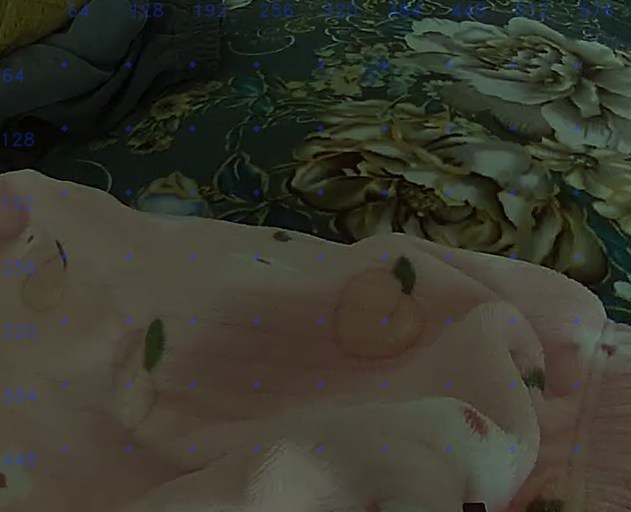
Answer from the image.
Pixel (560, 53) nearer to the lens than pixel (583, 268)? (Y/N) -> N
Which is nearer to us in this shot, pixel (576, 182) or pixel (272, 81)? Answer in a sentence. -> Pixel (576, 182) is nearer the lens.
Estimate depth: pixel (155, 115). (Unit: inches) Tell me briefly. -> Approximately 19.1 inches.
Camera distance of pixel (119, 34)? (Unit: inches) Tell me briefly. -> 17.3 inches or so.
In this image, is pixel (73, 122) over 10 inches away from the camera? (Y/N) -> Y
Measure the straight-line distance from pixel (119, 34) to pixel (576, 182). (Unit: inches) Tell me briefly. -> Straight line: 15.8 inches.
